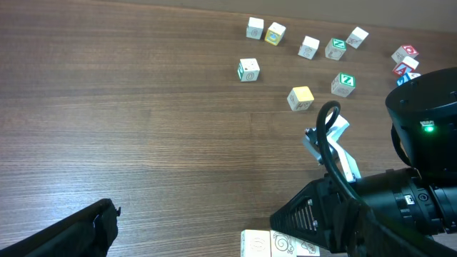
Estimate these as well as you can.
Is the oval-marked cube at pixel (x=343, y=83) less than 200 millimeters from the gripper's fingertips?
no
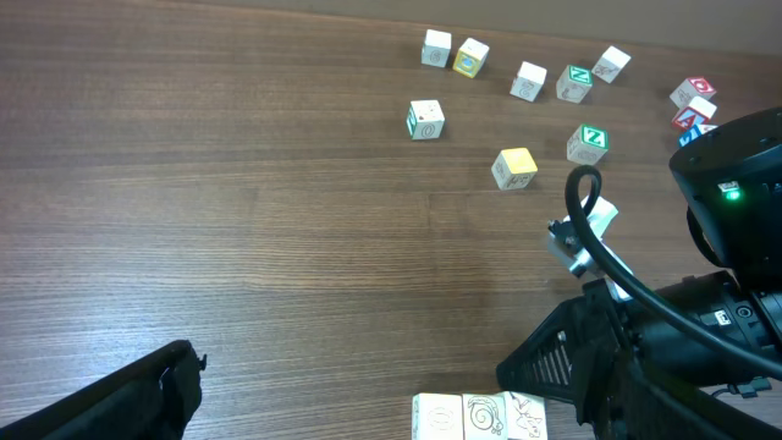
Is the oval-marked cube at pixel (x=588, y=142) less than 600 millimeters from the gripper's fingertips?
yes
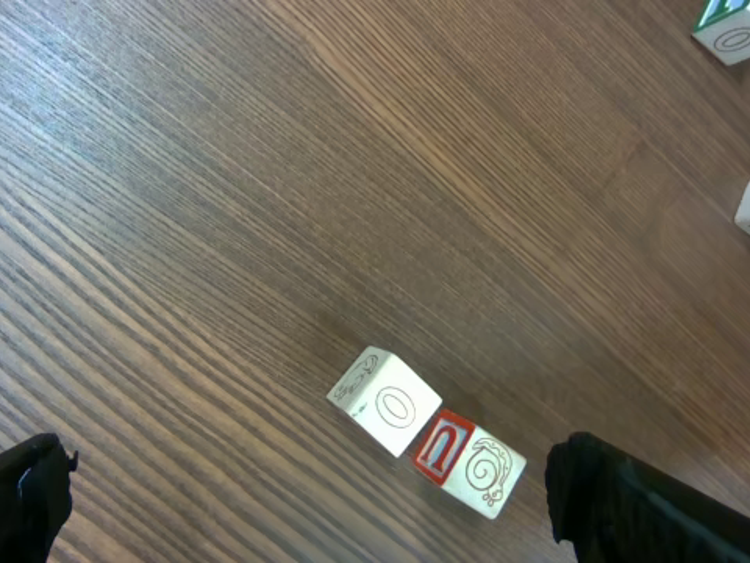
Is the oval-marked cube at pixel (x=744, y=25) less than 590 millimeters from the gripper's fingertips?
yes
